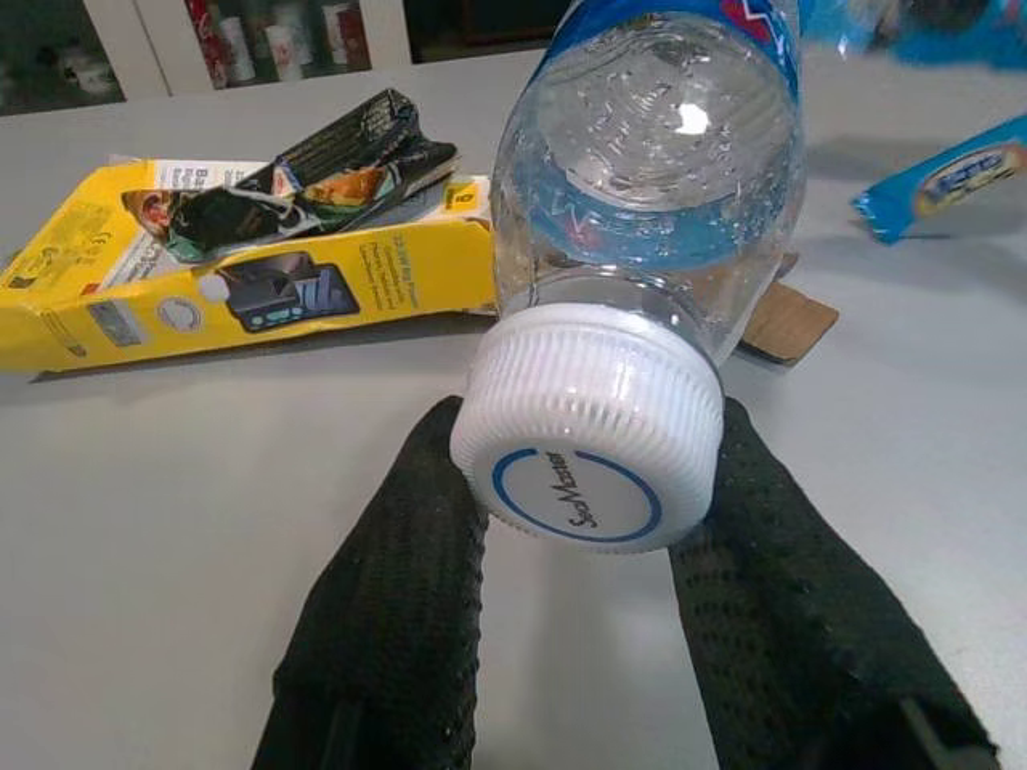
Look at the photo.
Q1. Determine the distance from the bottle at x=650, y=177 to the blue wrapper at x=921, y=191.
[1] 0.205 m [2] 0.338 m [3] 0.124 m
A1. [1]

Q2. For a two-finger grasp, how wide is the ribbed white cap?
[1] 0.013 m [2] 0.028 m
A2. [2]

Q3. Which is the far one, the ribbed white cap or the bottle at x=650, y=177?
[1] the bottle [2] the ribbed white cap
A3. [1]

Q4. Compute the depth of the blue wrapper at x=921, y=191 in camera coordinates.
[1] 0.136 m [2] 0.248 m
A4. [2]

